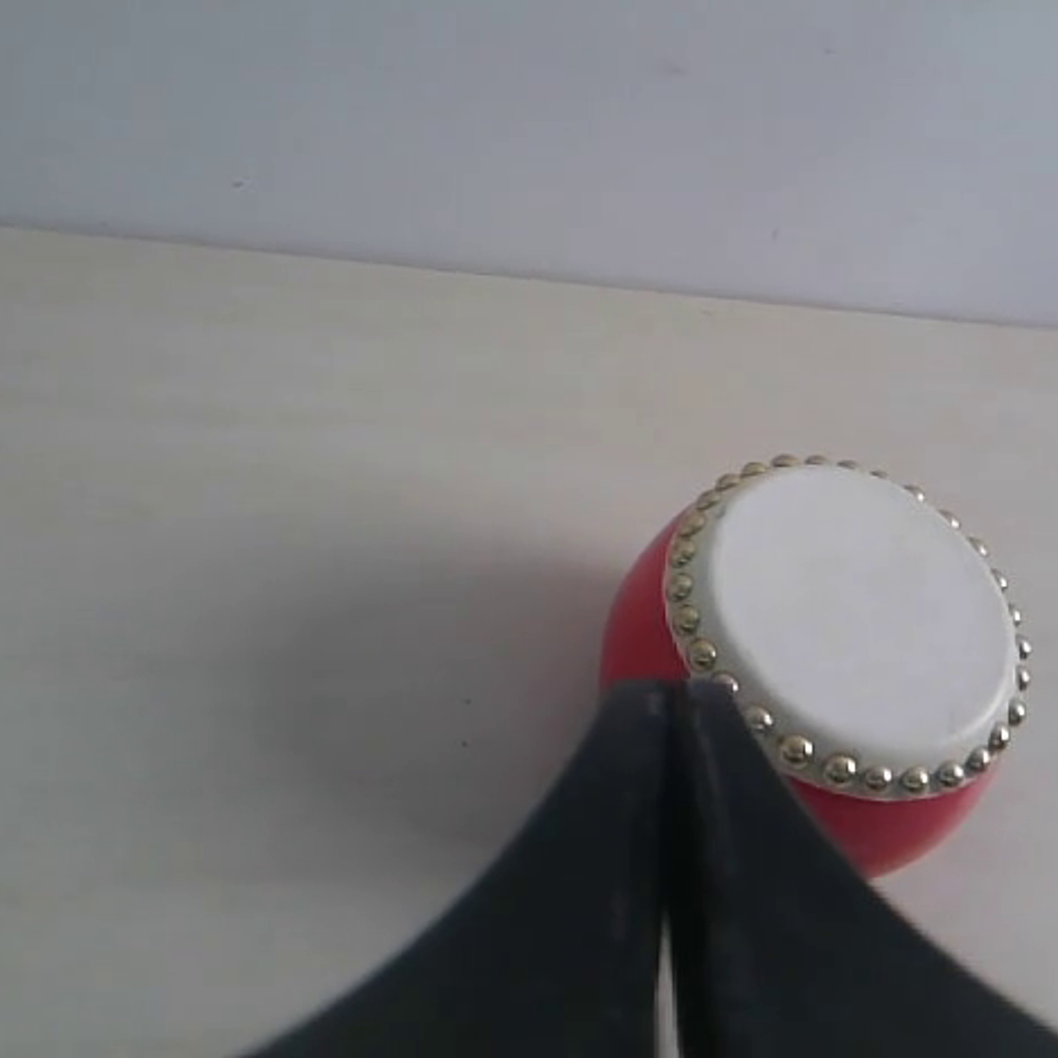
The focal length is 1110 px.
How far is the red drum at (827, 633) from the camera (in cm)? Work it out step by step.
Physical size ≈ 12.6 cm
Edge pixels: (672, 522), (1000, 757)
Size in the image = √((1000 - 672)² + (757 - 522)²) = 403 px
Depth = focal length × physical size / size in the image = 1110 × 12.6 / 403 = 34.7 cm
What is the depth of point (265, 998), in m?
0.337
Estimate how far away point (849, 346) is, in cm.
60.9
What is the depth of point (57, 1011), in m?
0.321
